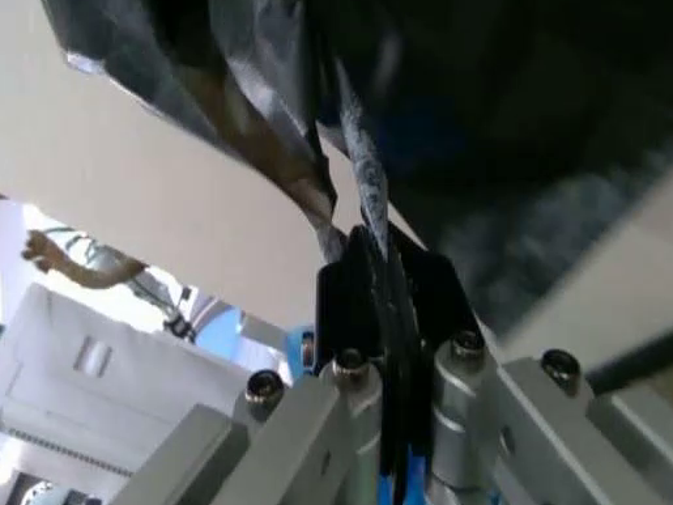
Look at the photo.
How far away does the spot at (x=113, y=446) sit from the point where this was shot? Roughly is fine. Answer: 105 cm.
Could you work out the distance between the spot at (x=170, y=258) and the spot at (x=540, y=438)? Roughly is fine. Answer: 64 cm.
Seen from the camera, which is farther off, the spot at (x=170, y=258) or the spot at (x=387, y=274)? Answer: The spot at (x=170, y=258).
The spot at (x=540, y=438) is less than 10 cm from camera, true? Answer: Yep.
